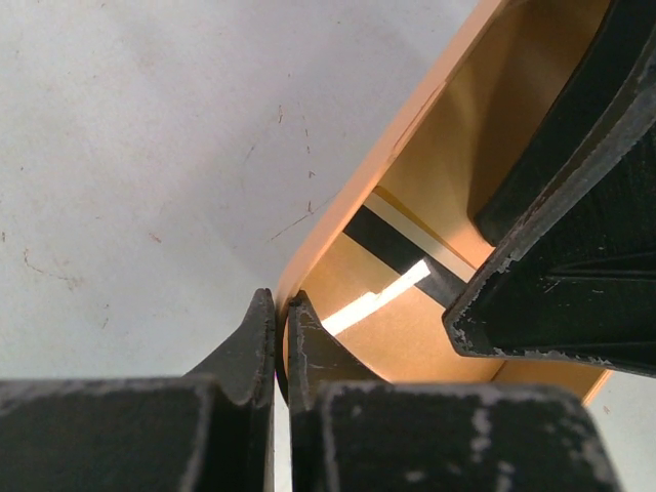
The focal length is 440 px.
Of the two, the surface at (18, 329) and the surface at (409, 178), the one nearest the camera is the surface at (409, 178).
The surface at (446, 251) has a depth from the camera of 17.3cm.
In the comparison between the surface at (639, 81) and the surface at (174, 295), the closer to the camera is the surface at (639, 81).
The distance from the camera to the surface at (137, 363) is 22.3cm.
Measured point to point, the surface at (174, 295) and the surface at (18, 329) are 8.7cm apart.
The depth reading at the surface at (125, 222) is 24.2cm.
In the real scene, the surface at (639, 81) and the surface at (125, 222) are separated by 23.5cm, point to point.
